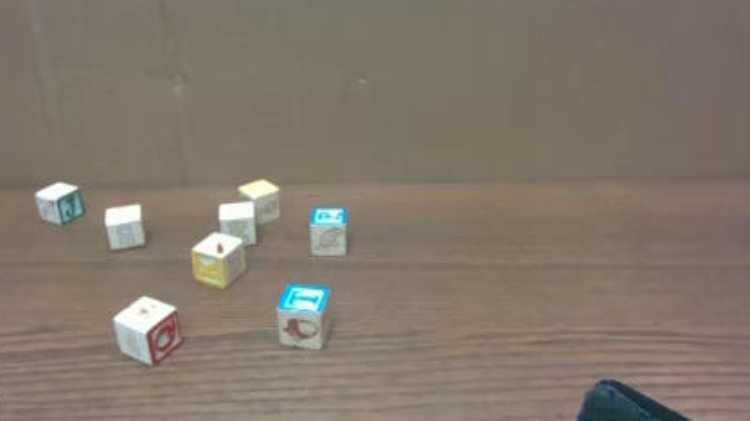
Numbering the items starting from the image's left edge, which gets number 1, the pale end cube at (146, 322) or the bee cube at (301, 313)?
the pale end cube
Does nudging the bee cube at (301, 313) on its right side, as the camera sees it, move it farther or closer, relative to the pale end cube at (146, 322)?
closer
